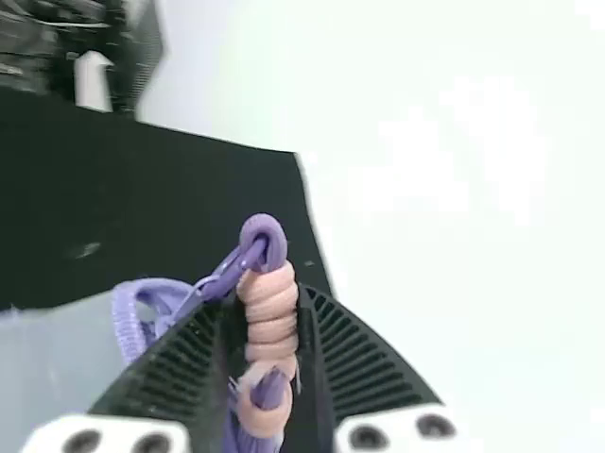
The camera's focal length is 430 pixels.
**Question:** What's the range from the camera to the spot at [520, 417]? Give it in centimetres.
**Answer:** 46.2

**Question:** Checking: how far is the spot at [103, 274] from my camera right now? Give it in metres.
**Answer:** 0.385

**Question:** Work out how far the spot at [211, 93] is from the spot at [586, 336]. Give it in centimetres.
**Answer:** 63.7

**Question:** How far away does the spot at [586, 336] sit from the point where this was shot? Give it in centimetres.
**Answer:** 43.5

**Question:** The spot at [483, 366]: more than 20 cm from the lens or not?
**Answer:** yes

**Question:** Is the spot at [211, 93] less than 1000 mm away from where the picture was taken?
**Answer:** yes

